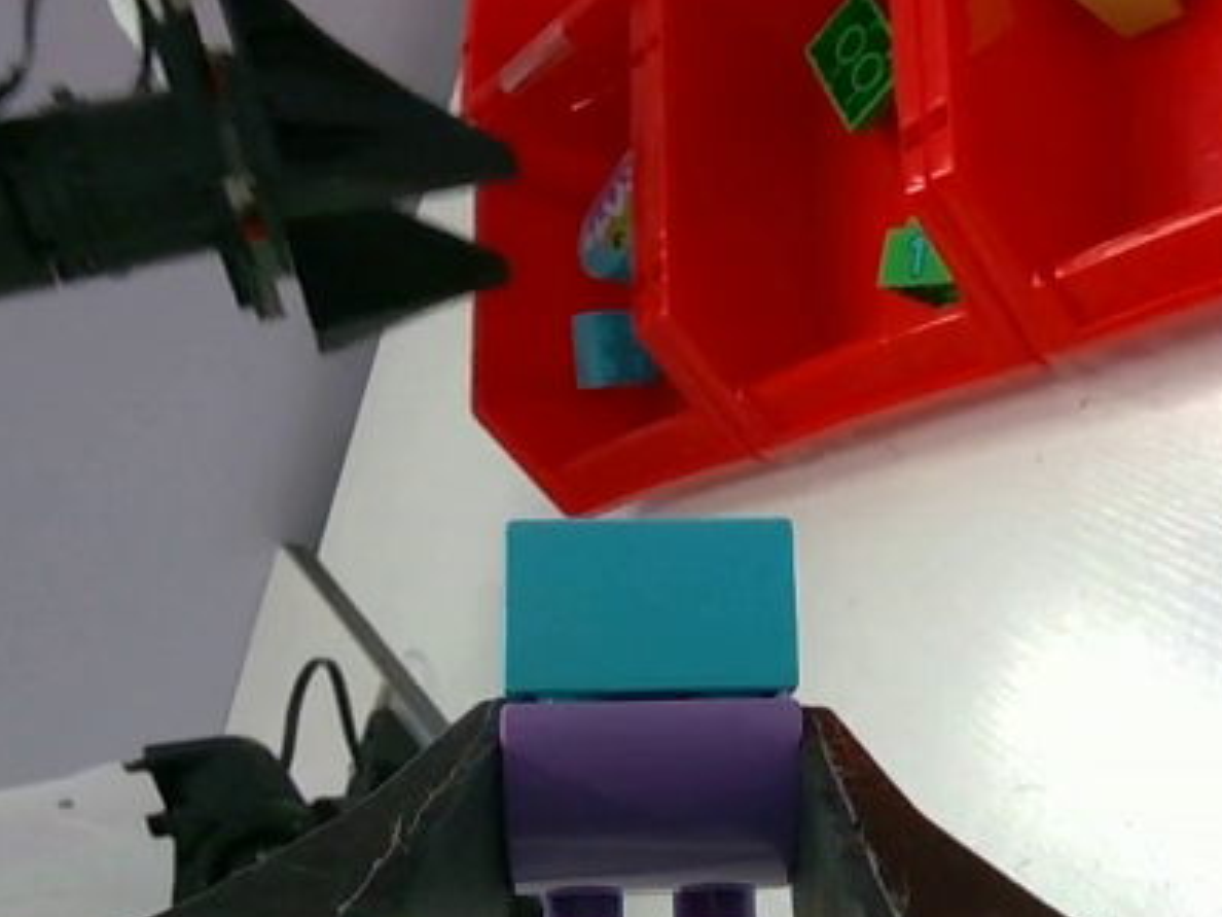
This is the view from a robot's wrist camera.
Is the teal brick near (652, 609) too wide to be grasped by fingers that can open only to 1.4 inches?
no

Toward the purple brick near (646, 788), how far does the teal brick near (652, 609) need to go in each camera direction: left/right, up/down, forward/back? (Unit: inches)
left: 0.0, down: 0.8, back: 0.2

